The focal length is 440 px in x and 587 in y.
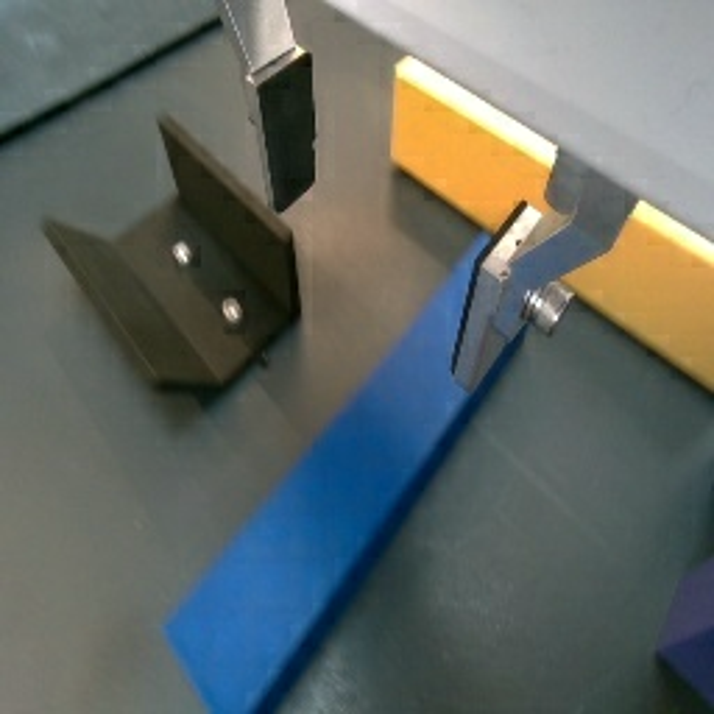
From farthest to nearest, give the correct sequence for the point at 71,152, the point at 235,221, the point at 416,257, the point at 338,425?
the point at 71,152
the point at 416,257
the point at 235,221
the point at 338,425

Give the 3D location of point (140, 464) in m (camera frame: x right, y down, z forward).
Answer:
(-0.103, 0.040, 0.214)

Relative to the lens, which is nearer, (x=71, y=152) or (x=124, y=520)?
(x=124, y=520)

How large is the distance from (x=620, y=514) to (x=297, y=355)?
0.557 feet

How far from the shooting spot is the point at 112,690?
17.1 centimetres

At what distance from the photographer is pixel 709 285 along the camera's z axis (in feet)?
0.665

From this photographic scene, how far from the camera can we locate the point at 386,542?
0.191 m

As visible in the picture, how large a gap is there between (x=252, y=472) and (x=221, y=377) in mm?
43

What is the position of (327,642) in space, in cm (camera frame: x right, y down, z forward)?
(-0.9, 8.8, 17.8)

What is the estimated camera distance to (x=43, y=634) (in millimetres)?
181

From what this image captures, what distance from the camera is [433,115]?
0.883 feet

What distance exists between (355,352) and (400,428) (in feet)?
0.228

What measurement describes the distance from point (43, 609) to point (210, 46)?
369mm

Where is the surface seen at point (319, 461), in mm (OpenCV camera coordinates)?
(-12, 31, 174)

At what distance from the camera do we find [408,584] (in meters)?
0.188

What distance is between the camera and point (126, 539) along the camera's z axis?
0.650 feet

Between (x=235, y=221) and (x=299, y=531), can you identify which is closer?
(x=299, y=531)

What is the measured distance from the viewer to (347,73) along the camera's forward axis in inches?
14.77

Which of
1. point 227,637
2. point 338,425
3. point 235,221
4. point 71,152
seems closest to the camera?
point 227,637

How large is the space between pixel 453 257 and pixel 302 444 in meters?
0.132

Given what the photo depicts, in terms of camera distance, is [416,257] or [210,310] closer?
[210,310]

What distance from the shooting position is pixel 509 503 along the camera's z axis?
0.667 ft

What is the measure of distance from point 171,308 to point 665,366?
0.278 metres
